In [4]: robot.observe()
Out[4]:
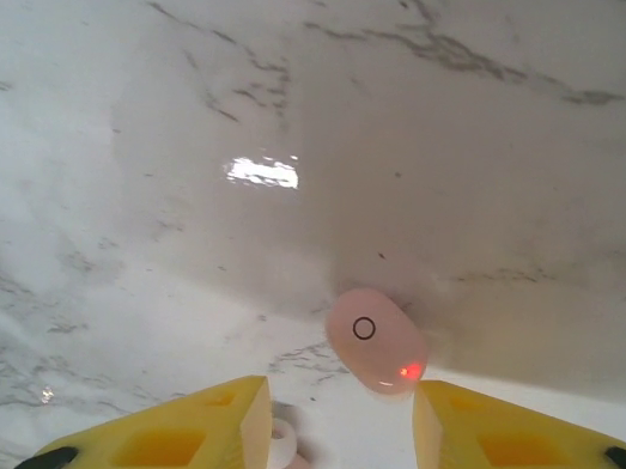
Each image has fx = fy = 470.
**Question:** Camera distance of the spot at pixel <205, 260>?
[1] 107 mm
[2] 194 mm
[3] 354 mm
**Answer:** [1]

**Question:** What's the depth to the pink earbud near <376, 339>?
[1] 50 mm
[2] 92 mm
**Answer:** [2]

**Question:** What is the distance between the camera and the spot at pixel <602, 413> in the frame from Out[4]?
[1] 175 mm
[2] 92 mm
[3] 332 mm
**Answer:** [2]

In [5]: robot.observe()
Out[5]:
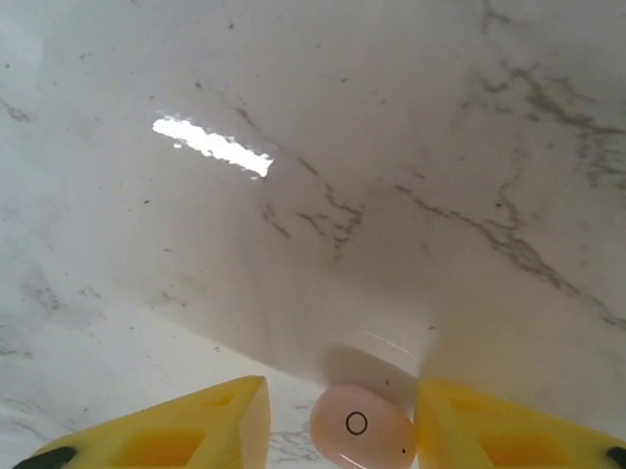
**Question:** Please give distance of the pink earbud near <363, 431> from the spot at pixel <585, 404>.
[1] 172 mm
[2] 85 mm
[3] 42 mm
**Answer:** [3]

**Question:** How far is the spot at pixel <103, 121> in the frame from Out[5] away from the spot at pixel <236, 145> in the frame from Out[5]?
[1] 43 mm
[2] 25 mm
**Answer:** [2]

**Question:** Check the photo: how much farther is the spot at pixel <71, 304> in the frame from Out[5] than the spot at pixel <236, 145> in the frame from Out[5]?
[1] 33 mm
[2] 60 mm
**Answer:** [1]

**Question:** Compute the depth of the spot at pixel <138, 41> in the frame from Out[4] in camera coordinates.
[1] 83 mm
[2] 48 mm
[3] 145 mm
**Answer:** [1]

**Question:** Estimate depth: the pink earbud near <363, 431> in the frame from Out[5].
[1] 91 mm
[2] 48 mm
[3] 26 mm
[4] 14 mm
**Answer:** [1]

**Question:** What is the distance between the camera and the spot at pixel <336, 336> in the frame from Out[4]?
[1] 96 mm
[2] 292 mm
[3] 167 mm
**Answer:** [1]

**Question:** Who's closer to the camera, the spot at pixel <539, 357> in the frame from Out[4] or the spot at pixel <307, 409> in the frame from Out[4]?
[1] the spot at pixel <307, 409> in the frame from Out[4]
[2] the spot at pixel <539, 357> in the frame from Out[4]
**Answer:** [2]

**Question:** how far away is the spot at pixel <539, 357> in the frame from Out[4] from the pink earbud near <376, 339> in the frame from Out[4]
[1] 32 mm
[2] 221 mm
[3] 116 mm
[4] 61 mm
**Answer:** [1]

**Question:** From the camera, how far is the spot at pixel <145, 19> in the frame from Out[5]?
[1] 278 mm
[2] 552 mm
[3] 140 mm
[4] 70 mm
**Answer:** [4]

